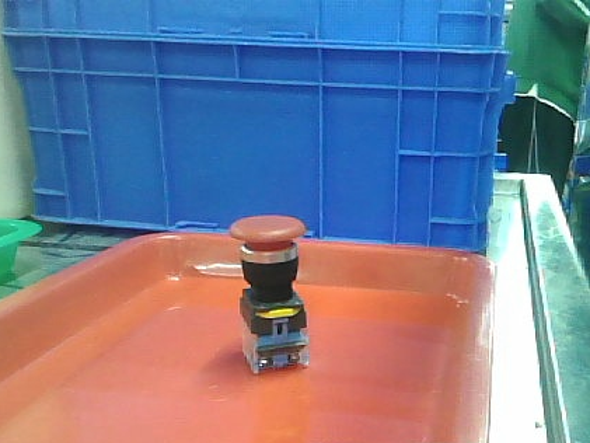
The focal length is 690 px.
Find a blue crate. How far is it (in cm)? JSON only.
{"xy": [366, 143], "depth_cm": 56.4}
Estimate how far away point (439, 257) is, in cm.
48.2
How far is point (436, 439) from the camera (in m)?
0.303
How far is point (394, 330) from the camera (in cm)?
42.5
